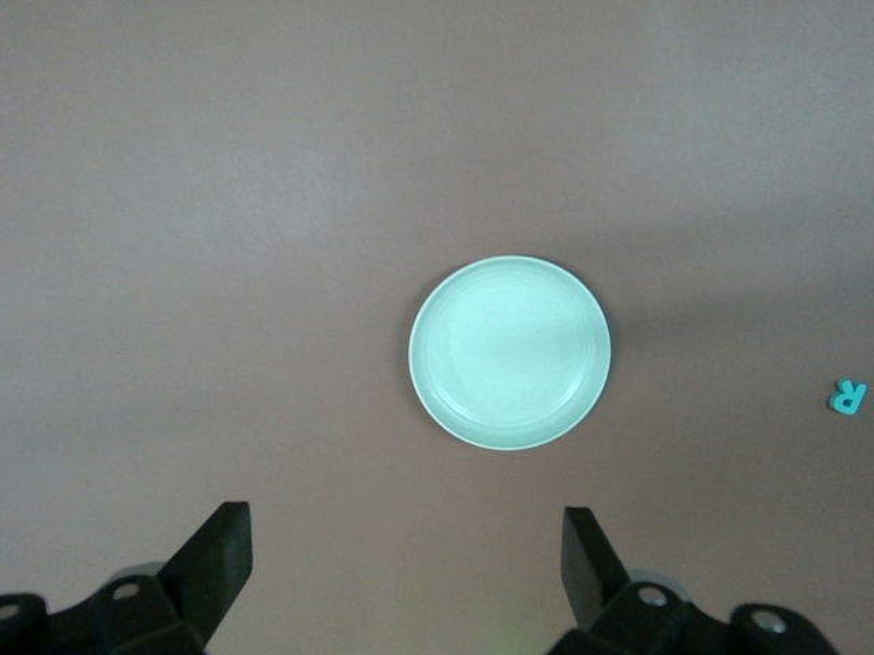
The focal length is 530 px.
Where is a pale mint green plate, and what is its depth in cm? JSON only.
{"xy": [511, 335], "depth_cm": 54.2}
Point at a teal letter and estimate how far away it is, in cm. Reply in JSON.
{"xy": [844, 401], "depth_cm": 55.5}
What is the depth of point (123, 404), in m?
0.572
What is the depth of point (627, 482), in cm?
57.9
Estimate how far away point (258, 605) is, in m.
0.625
